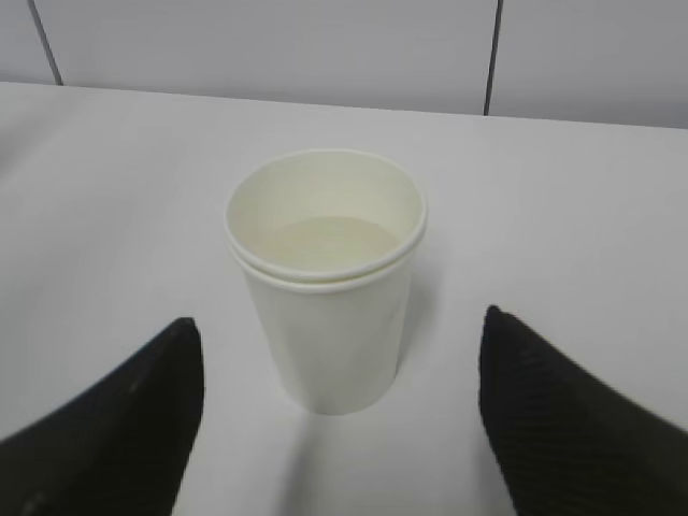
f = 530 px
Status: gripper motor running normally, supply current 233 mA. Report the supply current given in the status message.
The supply current is 233 mA.
Depth of the paper cup at (325, 277) from the viewer?
160 mm
What is the distance between the camera and the point at (128, 197)?
358 mm
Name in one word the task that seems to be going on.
Grasping
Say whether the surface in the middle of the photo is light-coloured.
Yes, it is.
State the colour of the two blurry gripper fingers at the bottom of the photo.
Black or dark grey
The point at (122, 189) or the point at (115, 382): which one is farther away from the camera?
the point at (122, 189)
